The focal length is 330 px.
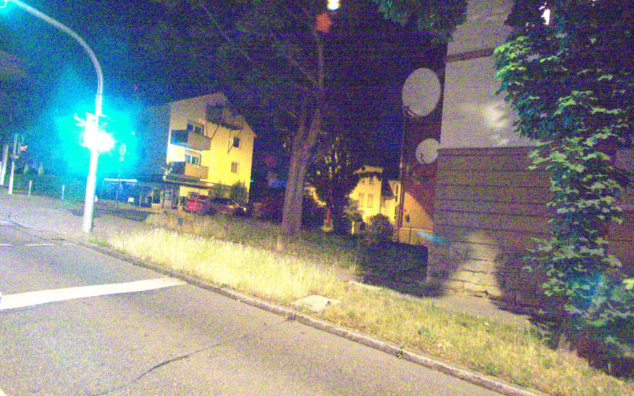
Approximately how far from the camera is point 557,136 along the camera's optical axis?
4017 mm

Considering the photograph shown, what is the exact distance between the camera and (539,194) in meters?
6.38

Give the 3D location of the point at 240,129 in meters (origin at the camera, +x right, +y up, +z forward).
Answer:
(-7.86, 6.75, 34.64)

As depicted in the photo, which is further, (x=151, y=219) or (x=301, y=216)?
(x=151, y=219)

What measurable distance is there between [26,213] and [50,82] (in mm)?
15330

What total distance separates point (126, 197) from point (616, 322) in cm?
3599

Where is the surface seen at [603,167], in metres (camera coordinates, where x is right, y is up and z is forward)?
(3.29, 0.34, 3.87)

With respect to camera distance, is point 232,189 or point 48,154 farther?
point 48,154

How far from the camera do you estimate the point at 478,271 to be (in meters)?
6.74

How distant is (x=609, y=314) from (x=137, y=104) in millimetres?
38098

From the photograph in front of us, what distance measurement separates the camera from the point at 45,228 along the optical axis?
951 cm

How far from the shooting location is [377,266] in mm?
8728

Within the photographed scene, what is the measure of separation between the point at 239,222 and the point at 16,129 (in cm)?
1774

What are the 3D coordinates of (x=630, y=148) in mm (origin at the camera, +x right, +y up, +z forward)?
(3713, 565, 3999)

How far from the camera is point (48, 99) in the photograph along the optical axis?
24.1 meters

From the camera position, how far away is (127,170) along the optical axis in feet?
106

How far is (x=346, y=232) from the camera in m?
18.1

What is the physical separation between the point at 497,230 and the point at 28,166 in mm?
47606

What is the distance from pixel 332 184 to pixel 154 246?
613 inches

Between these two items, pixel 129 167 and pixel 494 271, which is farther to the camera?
pixel 129 167

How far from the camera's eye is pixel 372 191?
42.3m

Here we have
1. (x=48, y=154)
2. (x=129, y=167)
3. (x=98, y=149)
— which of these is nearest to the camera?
(x=98, y=149)

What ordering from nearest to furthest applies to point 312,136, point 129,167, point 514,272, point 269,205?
point 514,272, point 312,136, point 269,205, point 129,167
